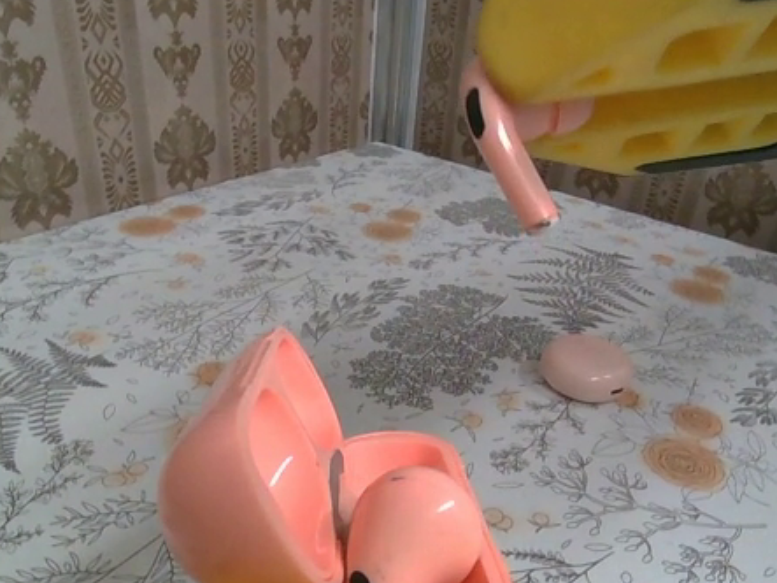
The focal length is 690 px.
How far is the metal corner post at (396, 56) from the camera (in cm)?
78.2
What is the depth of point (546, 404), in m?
0.361
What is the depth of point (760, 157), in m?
0.136
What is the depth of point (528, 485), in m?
0.306
